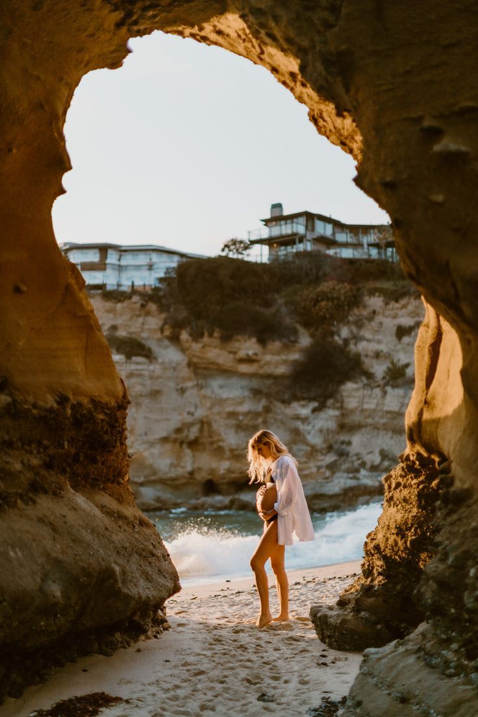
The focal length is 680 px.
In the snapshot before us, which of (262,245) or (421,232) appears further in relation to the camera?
(262,245)

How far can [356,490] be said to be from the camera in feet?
72.2

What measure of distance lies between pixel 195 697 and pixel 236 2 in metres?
4.61

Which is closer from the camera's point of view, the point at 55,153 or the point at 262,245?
the point at 55,153

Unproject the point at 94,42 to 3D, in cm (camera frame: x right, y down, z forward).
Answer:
(-116, -254, 550)

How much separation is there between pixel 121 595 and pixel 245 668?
3.19 feet

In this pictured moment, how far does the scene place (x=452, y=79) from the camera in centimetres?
362

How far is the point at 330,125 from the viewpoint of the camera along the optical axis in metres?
4.91

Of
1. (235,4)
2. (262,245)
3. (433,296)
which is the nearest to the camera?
(433,296)

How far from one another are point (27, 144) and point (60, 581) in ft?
10.4

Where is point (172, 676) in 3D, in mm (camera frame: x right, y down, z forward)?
(-433, 2068, 4445)

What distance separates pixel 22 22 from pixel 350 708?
492cm

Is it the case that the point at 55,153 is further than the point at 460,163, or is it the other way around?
the point at 55,153

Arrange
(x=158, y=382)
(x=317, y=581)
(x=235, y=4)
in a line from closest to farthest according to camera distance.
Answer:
(x=235, y=4)
(x=317, y=581)
(x=158, y=382)

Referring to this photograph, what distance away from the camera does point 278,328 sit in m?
24.0

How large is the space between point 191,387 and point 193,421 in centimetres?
122

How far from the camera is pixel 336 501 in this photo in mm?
21984

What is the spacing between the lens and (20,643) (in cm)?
403

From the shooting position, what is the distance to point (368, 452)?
2255 cm

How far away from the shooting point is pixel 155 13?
538cm

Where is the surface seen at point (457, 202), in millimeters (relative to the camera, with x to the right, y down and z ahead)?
(1119, -800, 3498)

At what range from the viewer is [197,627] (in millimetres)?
5867

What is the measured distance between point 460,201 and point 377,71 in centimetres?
94
